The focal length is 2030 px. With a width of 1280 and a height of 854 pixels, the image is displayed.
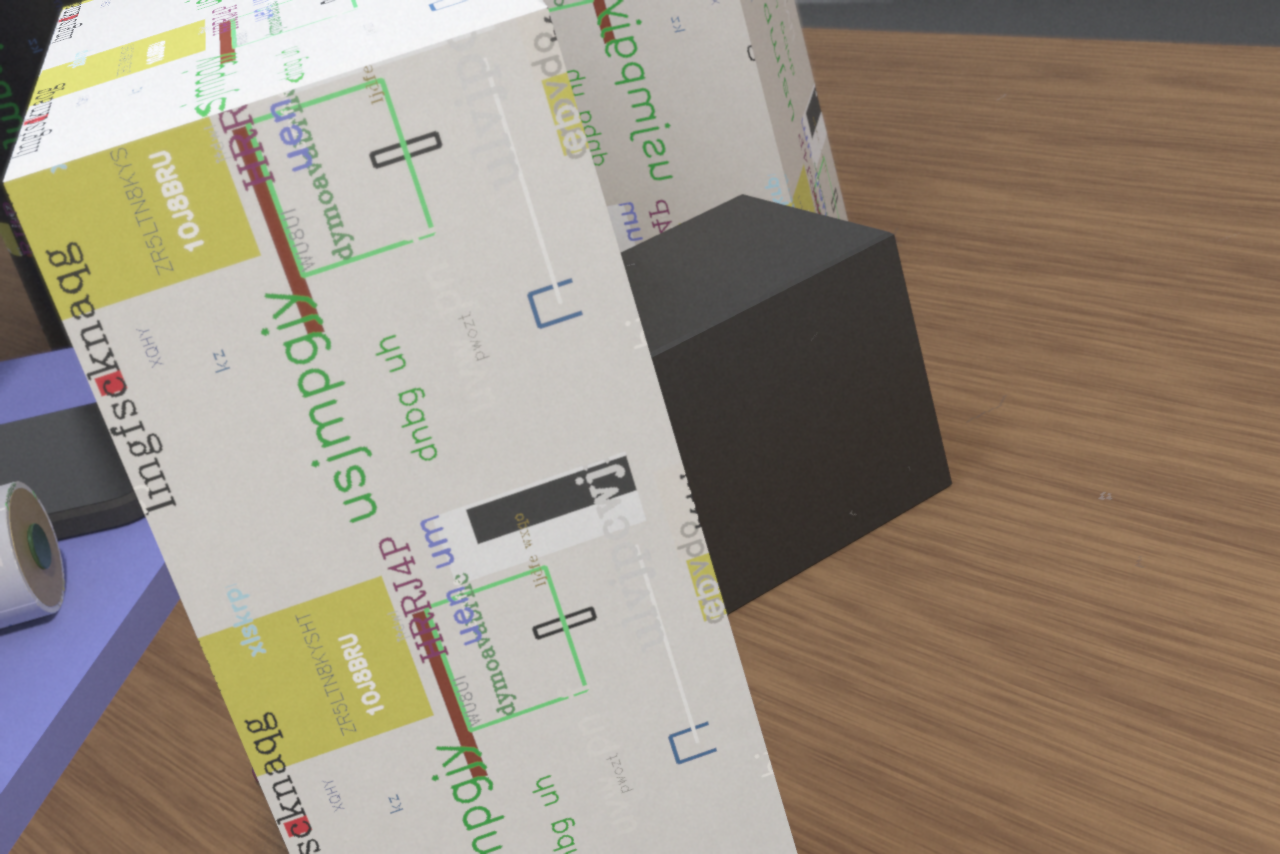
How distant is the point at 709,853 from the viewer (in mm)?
244

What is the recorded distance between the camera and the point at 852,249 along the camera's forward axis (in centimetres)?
42.2

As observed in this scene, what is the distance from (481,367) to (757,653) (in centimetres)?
20.7

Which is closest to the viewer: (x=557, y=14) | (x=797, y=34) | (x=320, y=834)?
(x=320, y=834)

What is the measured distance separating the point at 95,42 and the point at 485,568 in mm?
83

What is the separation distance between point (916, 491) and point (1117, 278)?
0.376 ft

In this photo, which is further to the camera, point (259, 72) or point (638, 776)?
point (638, 776)

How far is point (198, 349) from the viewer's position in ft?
0.684

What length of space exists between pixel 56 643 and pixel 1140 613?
0.820 ft

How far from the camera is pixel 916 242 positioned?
1.917 ft

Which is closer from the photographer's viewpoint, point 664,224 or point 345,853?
point 345,853

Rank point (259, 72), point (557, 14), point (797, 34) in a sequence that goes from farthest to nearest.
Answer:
point (797, 34), point (557, 14), point (259, 72)

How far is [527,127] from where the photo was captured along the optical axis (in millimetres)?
207

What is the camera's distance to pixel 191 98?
0.674 feet

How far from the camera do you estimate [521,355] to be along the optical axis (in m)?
0.216

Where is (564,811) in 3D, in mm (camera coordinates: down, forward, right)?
(45, 238, -9)

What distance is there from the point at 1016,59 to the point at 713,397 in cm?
34.3

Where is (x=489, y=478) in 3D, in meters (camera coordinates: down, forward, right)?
(0.006, 0.220, -0.016)

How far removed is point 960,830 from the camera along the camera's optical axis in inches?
13.55

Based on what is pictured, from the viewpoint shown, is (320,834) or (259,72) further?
(320,834)

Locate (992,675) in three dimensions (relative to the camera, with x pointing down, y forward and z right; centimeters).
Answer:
(4.7, 38.2, 6.6)

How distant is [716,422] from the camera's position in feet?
1.356

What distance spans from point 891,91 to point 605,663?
0.514 m
